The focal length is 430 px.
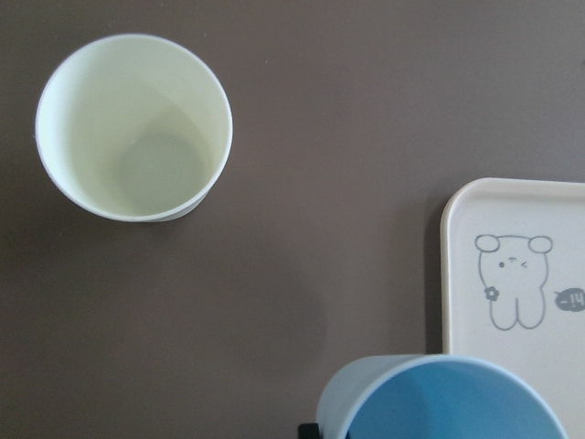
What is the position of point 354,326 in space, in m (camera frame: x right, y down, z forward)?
(0.038, 0.065, 0.264)

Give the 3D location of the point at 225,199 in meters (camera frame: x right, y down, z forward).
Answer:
(-0.041, -0.014, 0.259)

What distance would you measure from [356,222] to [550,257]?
0.142 meters

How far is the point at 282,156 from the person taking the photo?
269 mm

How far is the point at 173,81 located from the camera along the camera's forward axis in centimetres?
20.3

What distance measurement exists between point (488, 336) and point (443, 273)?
2.12 inches

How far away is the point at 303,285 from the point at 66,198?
14.7cm

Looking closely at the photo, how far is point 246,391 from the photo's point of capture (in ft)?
0.811

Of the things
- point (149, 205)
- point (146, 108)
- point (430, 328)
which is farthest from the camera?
point (430, 328)

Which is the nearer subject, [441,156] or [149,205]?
[149,205]

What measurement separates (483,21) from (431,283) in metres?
0.196

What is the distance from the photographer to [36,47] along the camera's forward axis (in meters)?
0.250

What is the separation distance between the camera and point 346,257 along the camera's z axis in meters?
0.269

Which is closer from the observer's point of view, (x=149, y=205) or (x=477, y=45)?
(x=149, y=205)

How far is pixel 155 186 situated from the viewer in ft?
0.823

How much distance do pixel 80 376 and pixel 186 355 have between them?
0.057 metres

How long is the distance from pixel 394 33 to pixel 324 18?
0.164 feet

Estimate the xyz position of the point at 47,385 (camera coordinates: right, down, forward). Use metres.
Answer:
(-0.133, 0.088, 0.228)

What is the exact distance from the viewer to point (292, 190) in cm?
26.8

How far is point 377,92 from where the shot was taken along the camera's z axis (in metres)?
0.287

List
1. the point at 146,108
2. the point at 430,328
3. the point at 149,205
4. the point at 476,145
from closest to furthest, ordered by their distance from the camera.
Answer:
the point at 146,108
the point at 149,205
the point at 430,328
the point at 476,145

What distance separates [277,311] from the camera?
25.6cm

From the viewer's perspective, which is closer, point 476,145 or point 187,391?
point 187,391
